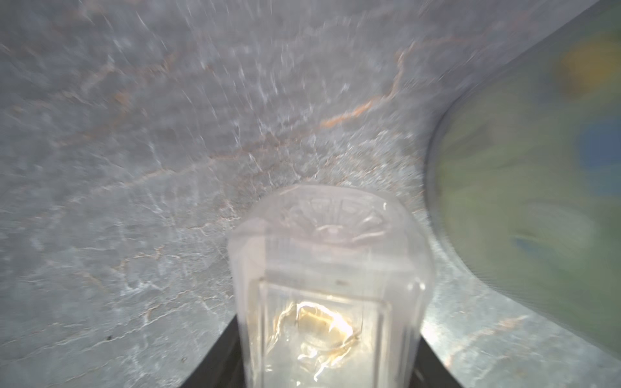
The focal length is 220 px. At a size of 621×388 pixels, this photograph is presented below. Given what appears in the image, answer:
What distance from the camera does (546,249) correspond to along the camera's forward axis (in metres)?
0.119

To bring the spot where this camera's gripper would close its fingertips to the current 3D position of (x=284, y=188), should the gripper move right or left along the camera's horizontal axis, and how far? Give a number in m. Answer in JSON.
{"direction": "left", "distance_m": 0.028}

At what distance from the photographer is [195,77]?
207mm

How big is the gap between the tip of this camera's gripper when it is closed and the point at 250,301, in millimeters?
52

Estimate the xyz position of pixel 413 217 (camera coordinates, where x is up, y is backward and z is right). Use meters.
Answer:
(-0.025, -0.221, 0.100)

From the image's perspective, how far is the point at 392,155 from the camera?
0.220 m

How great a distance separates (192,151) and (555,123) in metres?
0.254

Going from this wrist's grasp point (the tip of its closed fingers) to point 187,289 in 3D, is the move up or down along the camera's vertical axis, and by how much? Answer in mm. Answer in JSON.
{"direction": "down", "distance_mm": 35}

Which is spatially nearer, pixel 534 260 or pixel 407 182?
pixel 534 260

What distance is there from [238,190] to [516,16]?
0.337 meters

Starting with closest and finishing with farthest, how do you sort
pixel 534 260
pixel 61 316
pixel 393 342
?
1. pixel 393 342
2. pixel 534 260
3. pixel 61 316

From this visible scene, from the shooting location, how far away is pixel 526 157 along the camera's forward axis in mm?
122

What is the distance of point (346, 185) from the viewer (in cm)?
21.7

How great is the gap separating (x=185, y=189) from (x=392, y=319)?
19.9cm

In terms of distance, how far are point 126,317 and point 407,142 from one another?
0.309 m

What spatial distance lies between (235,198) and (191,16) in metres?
0.166

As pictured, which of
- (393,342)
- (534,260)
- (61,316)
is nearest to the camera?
(393,342)

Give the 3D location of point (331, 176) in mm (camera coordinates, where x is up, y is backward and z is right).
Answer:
(13, -215, 16)

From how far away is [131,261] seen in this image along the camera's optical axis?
0.201 m

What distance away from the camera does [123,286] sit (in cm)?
20.0

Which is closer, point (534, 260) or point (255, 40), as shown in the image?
point (534, 260)

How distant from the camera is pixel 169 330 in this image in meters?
0.203

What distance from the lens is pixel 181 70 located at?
0.206 meters

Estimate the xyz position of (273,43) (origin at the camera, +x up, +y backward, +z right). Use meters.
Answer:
(0.134, -0.212, -0.040)

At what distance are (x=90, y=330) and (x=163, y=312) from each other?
65 millimetres

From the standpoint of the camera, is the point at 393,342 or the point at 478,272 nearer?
the point at 393,342

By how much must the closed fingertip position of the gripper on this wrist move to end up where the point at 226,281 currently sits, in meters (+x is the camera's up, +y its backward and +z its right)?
(-0.030, -0.113, -0.082)
